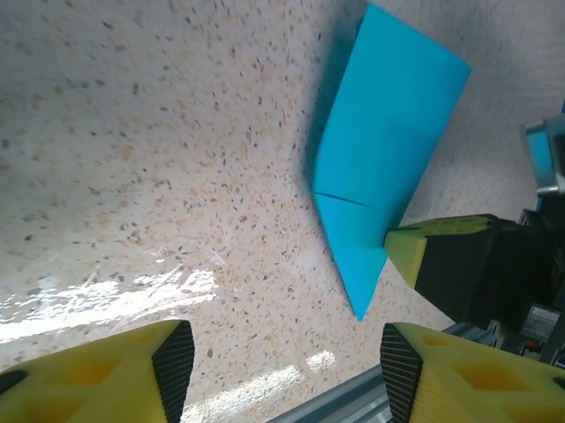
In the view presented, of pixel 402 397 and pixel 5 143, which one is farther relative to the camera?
pixel 5 143

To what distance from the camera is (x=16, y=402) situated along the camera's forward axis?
5.6 cm

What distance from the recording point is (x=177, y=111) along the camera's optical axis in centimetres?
14.3

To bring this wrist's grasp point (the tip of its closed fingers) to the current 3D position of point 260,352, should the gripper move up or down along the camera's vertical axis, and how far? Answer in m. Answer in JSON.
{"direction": "down", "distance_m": 0.051}

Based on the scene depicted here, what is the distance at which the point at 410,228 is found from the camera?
9.30 inches

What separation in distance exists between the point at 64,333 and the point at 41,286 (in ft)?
0.072

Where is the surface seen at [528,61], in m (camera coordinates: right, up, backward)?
(0.289, 0.176, -0.399)

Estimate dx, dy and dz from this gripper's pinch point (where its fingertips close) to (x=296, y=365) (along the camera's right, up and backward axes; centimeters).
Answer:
(0.8, -7.0, -13.8)

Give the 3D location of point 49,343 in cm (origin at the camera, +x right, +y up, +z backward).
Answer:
(-8.9, -5.0, -13.0)

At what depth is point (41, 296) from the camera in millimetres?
124

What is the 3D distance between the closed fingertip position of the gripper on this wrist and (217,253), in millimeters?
86

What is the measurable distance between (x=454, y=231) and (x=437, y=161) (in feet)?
0.389

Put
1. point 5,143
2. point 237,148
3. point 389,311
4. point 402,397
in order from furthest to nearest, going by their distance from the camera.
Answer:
point 389,311 → point 237,148 → point 5,143 → point 402,397

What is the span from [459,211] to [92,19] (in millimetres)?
355

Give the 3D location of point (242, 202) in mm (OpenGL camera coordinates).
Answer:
(-20, 4, -175)

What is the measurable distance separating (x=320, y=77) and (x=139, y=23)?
99 millimetres

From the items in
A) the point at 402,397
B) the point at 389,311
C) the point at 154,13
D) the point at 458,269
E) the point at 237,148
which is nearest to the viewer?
the point at 402,397

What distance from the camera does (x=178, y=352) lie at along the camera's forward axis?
0.086 metres

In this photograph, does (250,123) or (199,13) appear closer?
(199,13)

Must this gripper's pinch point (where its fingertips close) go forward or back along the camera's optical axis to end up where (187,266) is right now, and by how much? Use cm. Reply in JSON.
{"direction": "forward", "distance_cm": 6.8}

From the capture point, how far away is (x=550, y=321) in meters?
0.162

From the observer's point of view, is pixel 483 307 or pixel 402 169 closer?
pixel 483 307

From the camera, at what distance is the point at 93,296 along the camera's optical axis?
0.447 feet

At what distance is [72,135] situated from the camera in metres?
0.120

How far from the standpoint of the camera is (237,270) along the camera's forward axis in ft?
0.596

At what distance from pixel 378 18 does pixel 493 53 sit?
22.7 cm

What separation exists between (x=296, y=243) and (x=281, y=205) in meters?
0.028
